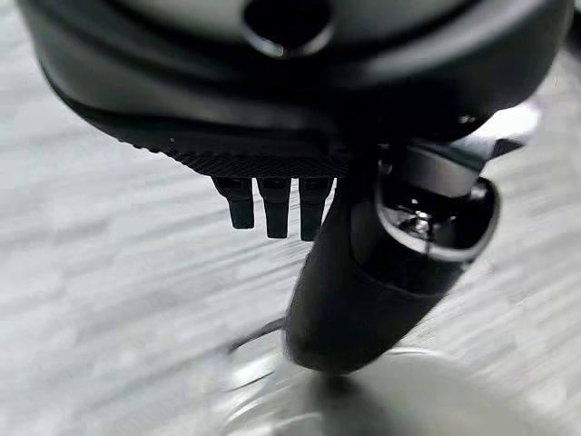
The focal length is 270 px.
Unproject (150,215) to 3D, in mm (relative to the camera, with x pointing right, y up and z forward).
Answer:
(-340, 31, 607)

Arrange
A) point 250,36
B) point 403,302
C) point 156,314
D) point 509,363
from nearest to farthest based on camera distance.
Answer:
1. point 250,36
2. point 403,302
3. point 156,314
4. point 509,363

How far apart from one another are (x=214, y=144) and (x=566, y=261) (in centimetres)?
121.5

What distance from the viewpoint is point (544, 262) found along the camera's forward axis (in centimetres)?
86.4

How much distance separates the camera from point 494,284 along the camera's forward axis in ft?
2.601

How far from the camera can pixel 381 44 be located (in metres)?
0.044

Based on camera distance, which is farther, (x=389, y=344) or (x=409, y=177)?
(x=389, y=344)

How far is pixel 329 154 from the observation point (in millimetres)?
61

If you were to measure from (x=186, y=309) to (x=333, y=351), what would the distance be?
0.563 m

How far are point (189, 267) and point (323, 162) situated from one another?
59.1 centimetres

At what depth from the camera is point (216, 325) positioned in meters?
0.577

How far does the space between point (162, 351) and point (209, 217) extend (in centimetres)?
29.1

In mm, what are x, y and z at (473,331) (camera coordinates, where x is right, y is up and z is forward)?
(454, -271, 732)

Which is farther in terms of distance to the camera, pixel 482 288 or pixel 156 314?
pixel 482 288

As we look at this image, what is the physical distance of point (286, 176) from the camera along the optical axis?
0.276 ft

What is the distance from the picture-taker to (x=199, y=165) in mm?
78

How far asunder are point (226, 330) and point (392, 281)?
0.585 m

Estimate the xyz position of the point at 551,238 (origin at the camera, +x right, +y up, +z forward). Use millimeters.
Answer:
(820, -29, 901)

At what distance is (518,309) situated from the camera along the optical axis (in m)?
0.791

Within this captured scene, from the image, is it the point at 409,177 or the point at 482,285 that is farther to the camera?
the point at 482,285

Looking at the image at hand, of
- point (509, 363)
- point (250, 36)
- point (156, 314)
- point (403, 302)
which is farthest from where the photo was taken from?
point (509, 363)

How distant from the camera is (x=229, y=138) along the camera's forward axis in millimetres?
56

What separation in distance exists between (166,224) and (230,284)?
0.195 meters
